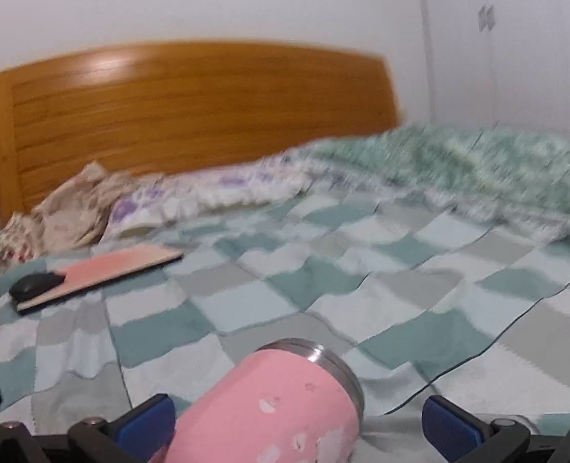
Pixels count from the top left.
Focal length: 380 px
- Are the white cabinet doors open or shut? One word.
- Shut
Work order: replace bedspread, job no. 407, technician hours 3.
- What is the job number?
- Job no. 407
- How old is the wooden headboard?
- The photo can't show how old the headboard is.
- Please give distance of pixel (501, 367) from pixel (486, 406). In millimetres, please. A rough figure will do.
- 63 mm
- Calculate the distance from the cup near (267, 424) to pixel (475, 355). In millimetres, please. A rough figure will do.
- 217 mm
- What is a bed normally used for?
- Sleeping and resting
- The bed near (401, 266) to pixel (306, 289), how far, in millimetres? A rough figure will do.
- 151 mm
